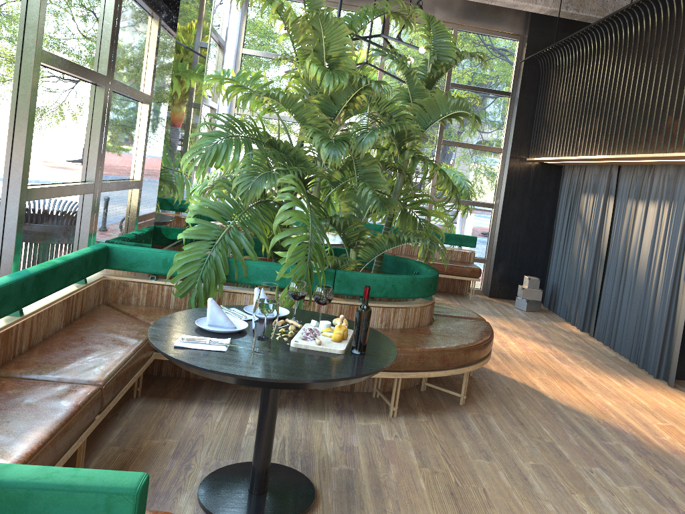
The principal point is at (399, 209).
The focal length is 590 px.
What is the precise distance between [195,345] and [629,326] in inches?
197

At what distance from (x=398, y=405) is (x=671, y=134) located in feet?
10.6

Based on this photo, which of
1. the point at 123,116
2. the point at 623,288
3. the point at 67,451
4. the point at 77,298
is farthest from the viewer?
the point at 623,288

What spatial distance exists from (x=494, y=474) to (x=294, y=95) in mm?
2786

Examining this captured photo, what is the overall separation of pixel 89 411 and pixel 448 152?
21.8 ft

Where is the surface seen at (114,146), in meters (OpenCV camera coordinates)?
(-1.89, -0.42, 3.95)

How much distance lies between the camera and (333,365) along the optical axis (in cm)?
240

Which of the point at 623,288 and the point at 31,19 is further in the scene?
the point at 623,288

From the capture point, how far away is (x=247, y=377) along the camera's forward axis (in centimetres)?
215

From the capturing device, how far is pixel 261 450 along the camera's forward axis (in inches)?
106

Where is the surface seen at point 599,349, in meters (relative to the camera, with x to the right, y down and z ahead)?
(2.16, 1.51, 6.38)

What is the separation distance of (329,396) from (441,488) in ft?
4.05

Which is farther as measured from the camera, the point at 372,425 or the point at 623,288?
the point at 623,288

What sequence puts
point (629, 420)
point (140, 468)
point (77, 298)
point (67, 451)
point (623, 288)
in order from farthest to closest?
point (623, 288), point (629, 420), point (77, 298), point (140, 468), point (67, 451)

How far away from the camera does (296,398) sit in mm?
3923

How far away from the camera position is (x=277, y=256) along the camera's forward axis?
5.04 m

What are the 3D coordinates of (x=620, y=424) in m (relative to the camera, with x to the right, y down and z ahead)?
(1.59, 1.55, 4.27)

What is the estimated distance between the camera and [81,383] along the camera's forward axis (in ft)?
8.51

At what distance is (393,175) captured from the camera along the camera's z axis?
4.87 metres

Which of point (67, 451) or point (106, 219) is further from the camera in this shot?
point (106, 219)

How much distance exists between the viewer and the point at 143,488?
122 cm

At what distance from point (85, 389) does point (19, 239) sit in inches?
37.8

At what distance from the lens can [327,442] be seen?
3.36 m
